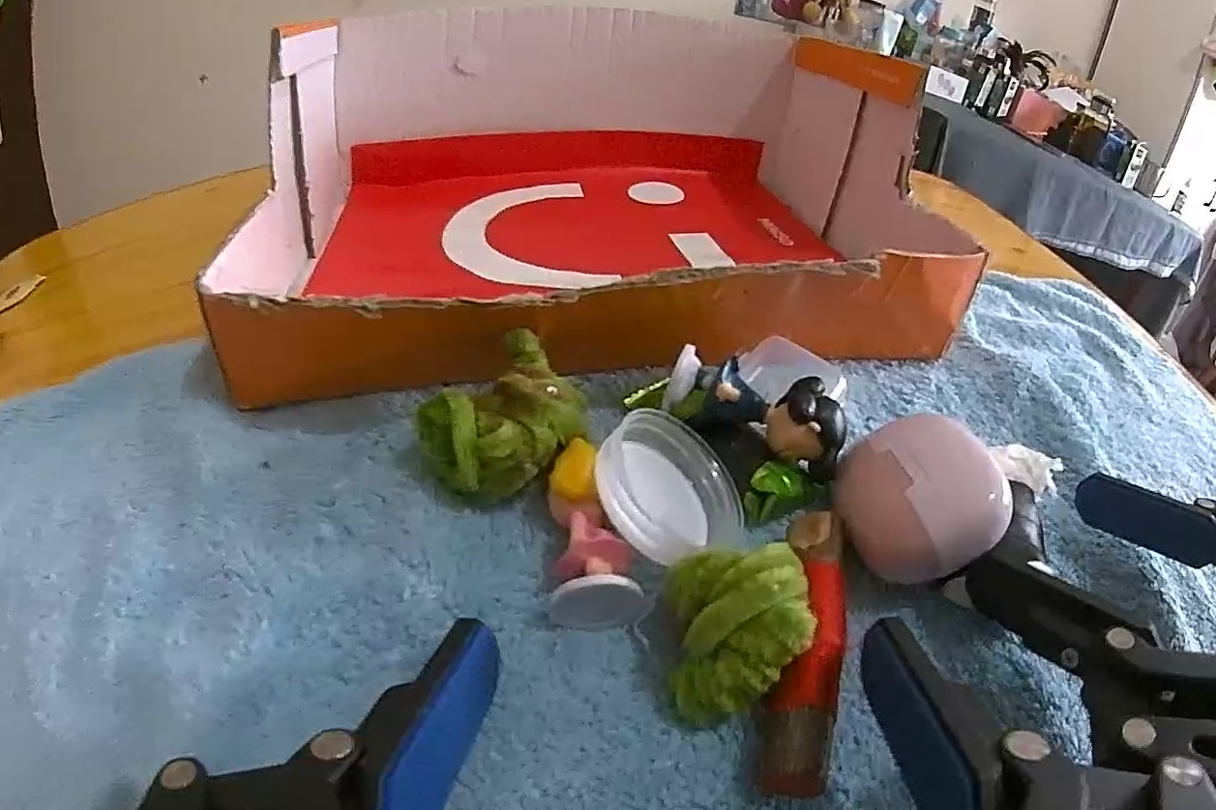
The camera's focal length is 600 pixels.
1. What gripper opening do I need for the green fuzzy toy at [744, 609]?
26 millimeters
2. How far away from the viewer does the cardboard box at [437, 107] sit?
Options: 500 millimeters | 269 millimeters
269 millimeters
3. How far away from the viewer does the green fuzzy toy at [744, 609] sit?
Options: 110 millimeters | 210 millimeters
110 millimeters
